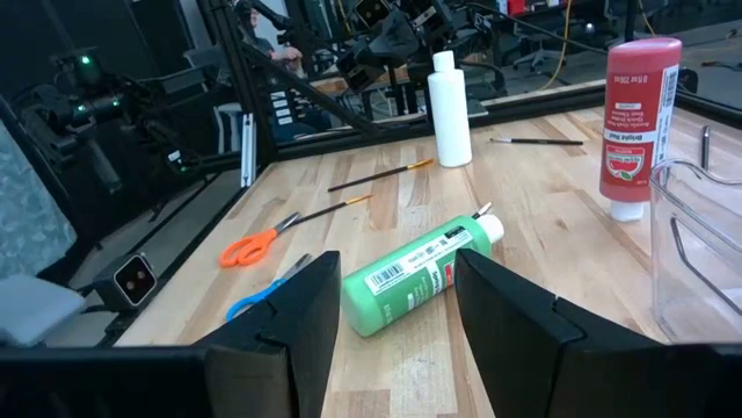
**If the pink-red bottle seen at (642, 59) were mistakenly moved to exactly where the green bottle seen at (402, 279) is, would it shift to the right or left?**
Left.

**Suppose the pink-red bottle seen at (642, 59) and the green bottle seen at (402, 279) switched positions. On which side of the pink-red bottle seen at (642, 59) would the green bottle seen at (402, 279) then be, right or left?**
Right.

